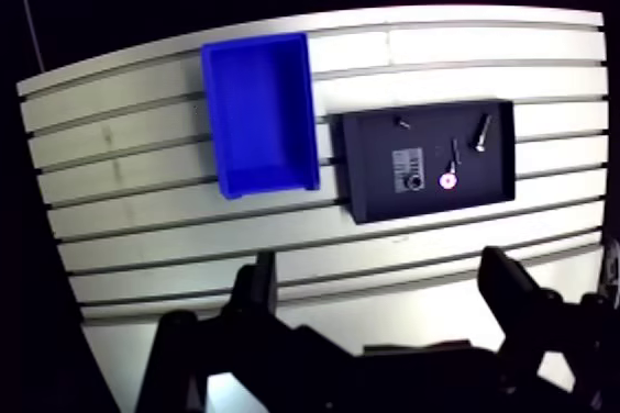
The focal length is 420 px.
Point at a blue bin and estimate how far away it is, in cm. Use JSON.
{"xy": [258, 110], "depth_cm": 46.5}
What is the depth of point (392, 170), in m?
0.490
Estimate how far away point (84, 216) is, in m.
0.498
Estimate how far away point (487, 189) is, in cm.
50.3
